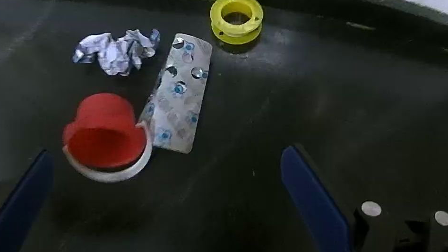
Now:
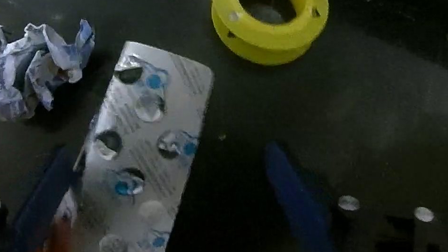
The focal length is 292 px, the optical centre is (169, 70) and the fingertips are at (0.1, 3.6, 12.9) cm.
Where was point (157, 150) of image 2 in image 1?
[191, 74]
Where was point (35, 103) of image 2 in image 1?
[131, 65]
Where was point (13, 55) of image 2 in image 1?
[125, 40]
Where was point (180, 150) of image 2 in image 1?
[200, 76]
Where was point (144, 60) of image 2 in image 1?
[183, 39]
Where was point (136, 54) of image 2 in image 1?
[180, 37]
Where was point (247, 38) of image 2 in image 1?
[225, 31]
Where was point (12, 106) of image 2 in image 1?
[124, 62]
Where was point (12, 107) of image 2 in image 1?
[124, 63]
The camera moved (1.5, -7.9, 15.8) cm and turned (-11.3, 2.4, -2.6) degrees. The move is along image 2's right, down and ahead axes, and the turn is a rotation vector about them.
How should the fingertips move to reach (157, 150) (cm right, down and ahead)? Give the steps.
Same point in image 1: (191, 74)
Lens distortion: small
Without the rotation = (191, 74) rotated by (11.3, -2.4, 2.6) degrees = (180, 17)
Parallax in y = 17 - 150 = -133 px
Pixels from centre = 17 - 70 = -53 px
Depth = (focal length * move down - pixels from centre * move ahead) / parallax = (292 * (-7.9) - (-53) * 15.8) / (-133) = (-2306.8 - (-837.4)) / (-133) = -1469.4 / (-133) = 11.0 cm
Right of the camera = (x - centre x) * depth / focal length = (157 - 169) * 11.0 / 292 = -0.5 cm
Down from the camera = (y - centre y) * depth / focal length = (150 - 70) * 11.0 / 292 = 3.0 cm
From the fingertips = (right, down, depth) - fingertips = (-0.5, 3.0, 11.0) - (0.1, 3.6, 12.9) = (-0.6, -0.6, -1.9) cm
Would closing now pinch that exact spot? yes
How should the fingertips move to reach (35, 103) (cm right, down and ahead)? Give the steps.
Same point in image 1: (131, 65)
Lens distortion: large, but it mostly cancels out here
Without the rotation = (131, 65) rotated by (11.3, -2.4, 2.6) degrees = (119, 4)
Parallax in y = 4 - 103 = -99 px
Pixels from centre = 4 - 70 = -66 px
Depth = (focal length * move down - pixels from centre * move ahead) / parallax = (292 * (-7.9) - (-66) * 15.8) / (-99) = (-2306.8 - (-1042.8)) / (-99) = -1264 / (-99) = 12.8 cm
Right of the camera ≈ -6.4 cm
Down from the camera ≈ 1.6 cm
From the fingertips = (right, down, depth) - fingertips = (-6.4, 1.6, 12.8) - (0.1, 3.6, 12.9) = (-6.5, -2.0, -0.1) cm
Would closing now pinch that exact spot? no
